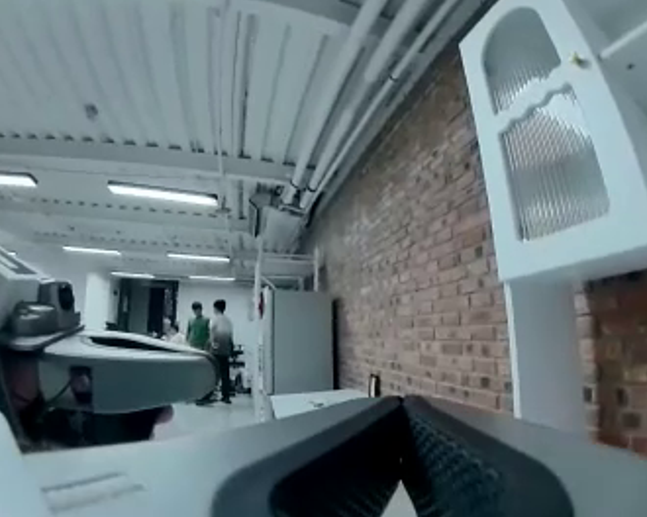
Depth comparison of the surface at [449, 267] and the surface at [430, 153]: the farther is the surface at [430, 153].
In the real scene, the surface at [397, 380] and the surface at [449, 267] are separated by 0.7 m, point to point.
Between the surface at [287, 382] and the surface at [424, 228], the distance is 1.7 m.
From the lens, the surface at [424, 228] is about 1.3 m away.
